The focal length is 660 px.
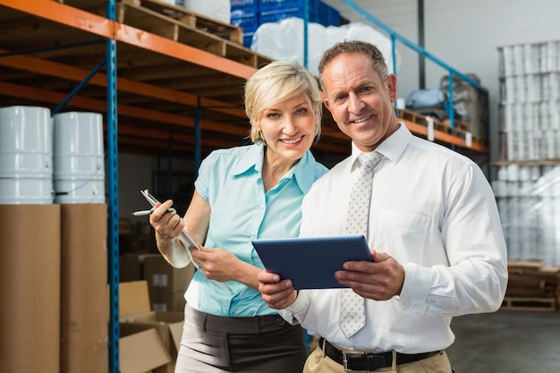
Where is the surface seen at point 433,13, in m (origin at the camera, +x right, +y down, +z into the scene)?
(3.79, -4.26, 16.33)

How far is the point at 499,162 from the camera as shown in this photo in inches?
533

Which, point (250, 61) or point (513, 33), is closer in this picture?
point (250, 61)

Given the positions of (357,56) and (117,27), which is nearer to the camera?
(357,56)

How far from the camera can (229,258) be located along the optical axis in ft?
7.55

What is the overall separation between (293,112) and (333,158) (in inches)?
600

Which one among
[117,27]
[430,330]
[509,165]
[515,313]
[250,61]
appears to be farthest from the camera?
[509,165]

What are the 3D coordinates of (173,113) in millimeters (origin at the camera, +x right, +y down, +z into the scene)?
(-1436, -986, 8891)

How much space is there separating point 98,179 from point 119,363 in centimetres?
120

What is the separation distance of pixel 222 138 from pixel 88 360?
8.71m

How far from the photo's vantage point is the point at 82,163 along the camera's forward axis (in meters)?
3.63

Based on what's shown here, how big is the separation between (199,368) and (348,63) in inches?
48.7

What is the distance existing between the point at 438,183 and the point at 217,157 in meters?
0.98

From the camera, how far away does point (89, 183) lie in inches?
143

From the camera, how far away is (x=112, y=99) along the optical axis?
397 cm

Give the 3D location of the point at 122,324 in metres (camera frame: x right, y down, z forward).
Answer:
(-1.20, 1.05, 5.05)

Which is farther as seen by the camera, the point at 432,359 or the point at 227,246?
the point at 227,246

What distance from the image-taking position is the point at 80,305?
11.6 feet

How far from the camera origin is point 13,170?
3.34 meters

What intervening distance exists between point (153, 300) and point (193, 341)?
4283mm

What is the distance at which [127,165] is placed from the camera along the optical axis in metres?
14.6

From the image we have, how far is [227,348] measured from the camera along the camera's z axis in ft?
7.88

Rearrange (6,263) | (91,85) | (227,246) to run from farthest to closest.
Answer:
1. (91,85)
2. (6,263)
3. (227,246)
